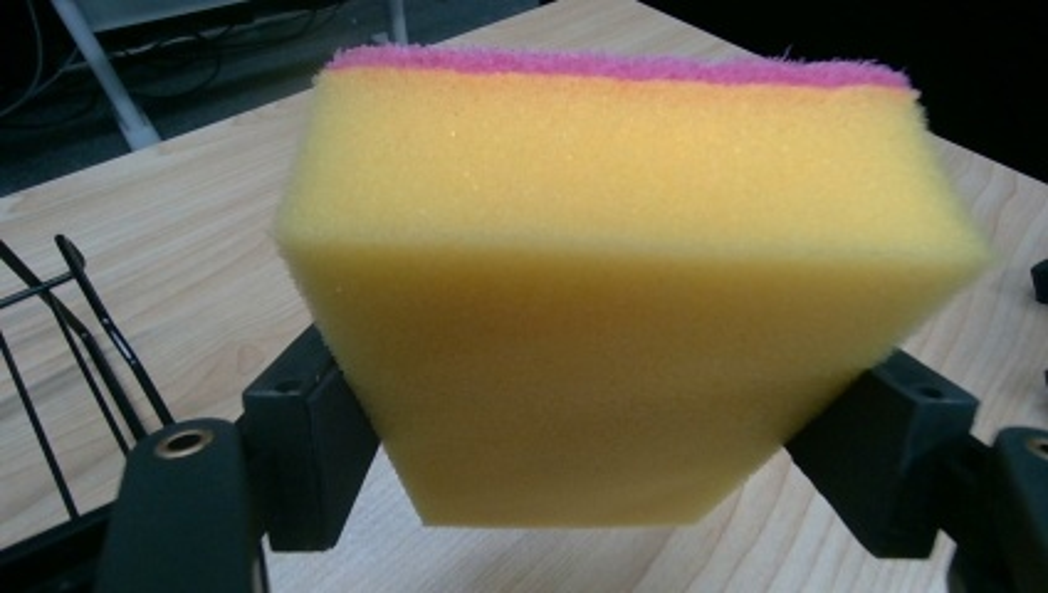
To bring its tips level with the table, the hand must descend 10.7 centimetres.
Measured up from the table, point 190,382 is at 0.0 centimetres.
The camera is 19.9 centimetres above the table.
